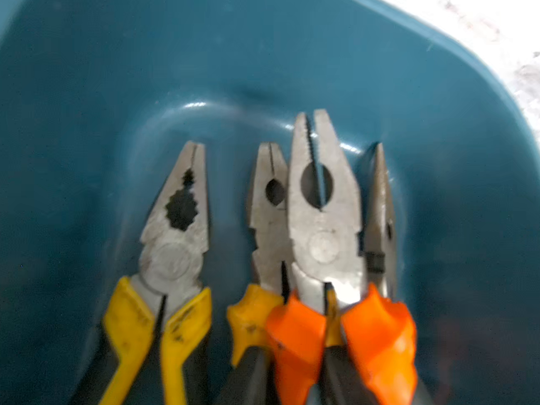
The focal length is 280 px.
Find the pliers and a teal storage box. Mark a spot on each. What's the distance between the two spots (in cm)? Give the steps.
Pliers: pixel (165, 292), depth ≈ 9.3 cm
Teal storage box: pixel (99, 67), depth ≈ 8.2 cm
Gap across the image ≈ 6.7 cm
Depth gap = 9.3 - 8.2 = 1.1 cm
Total distance = sqrt(gap across the image^2 + depth gap^2) = sqrt(6.7^2 + 1.1^2) = 6.8 cm
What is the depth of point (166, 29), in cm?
9.3
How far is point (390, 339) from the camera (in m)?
0.077
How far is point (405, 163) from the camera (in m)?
0.144
